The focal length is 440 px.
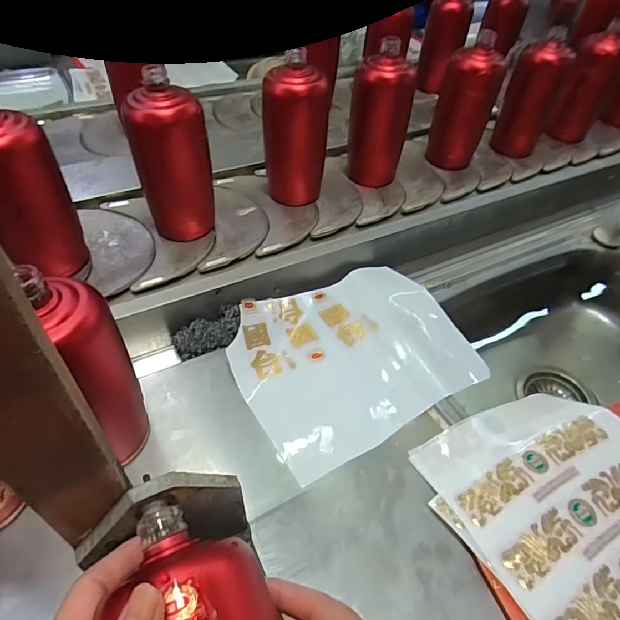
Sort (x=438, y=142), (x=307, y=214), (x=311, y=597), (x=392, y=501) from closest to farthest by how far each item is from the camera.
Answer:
(x=311, y=597) < (x=392, y=501) < (x=307, y=214) < (x=438, y=142)

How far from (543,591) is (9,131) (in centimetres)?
58.7

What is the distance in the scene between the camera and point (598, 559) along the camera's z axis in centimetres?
34.2

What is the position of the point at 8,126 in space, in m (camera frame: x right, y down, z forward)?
(-0.276, -0.168, 0.407)

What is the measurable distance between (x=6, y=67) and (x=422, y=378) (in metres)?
0.99

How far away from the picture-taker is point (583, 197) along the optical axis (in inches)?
31.75

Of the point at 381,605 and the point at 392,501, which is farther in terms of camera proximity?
the point at 392,501

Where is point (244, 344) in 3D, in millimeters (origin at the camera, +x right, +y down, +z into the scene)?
(-68, 36, 464)

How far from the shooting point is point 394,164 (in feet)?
2.18

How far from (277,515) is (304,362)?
6.28 inches

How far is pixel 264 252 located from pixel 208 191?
0.328 ft

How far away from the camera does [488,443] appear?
41.0 cm

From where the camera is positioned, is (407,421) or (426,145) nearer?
(407,421)

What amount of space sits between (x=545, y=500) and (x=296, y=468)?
0.21 m

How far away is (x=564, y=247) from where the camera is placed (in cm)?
65.7

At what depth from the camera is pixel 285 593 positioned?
0.25 m

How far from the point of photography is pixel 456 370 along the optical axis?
483 millimetres

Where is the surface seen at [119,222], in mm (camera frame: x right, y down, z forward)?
(-249, -114, 579)

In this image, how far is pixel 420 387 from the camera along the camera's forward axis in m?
0.46

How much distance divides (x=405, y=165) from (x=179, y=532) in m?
0.64

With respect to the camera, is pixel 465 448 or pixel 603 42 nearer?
pixel 465 448

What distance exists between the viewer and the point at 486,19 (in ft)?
3.09

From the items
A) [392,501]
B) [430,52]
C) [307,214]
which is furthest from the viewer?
[430,52]
